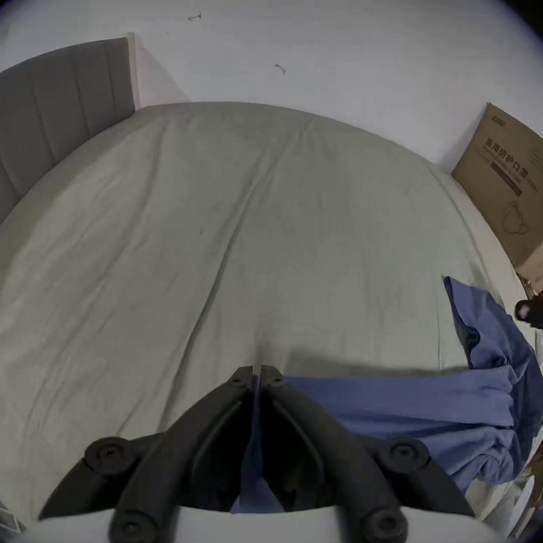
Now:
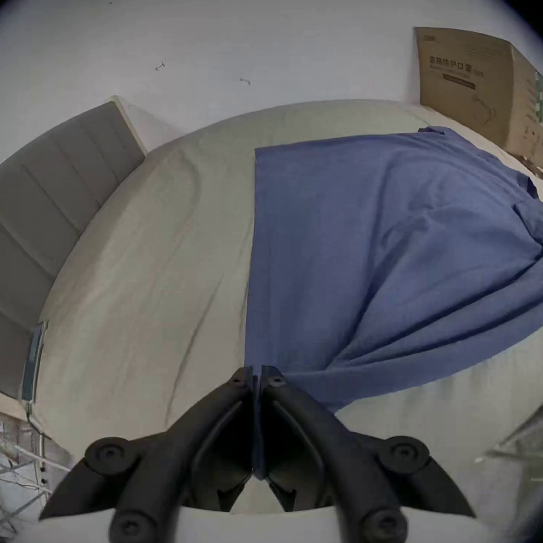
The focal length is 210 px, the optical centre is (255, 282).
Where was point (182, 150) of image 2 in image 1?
[167, 124]
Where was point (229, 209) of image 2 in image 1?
[153, 299]
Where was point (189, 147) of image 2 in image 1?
[177, 123]
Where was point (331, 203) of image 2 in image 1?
[303, 367]
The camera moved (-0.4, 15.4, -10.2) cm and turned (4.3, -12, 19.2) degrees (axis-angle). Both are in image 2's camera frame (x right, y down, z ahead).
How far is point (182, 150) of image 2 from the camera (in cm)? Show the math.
Match in image 1: (167, 124)
Lens distortion: too large to triangulate
Depth ≈ 60.2 cm
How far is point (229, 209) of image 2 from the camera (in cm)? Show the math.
Match in image 1: (153, 299)
Lens distortion: too large to triangulate
Depth ≈ 28.4 cm
